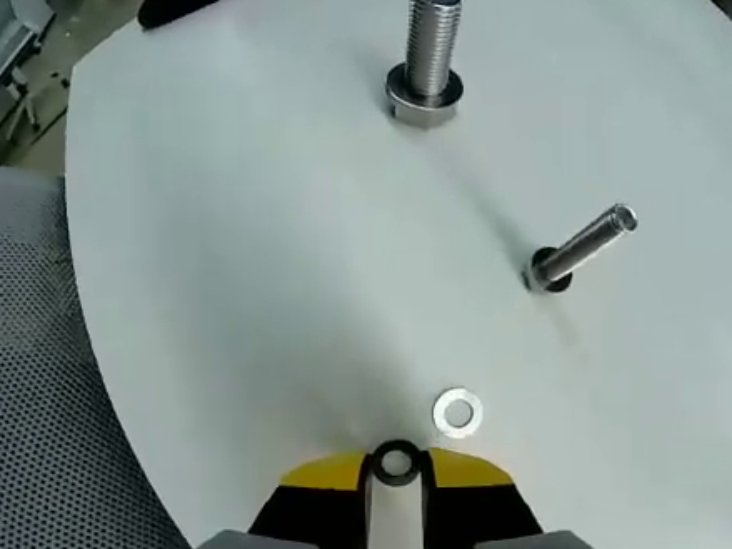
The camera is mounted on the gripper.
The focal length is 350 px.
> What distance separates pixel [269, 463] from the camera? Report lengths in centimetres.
11.9 cm
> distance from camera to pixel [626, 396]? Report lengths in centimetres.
11.9 cm
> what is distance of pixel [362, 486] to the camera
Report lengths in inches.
3.4 in
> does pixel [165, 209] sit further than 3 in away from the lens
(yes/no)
yes
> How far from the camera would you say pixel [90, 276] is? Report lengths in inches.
5.7 in
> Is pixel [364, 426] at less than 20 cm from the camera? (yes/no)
yes
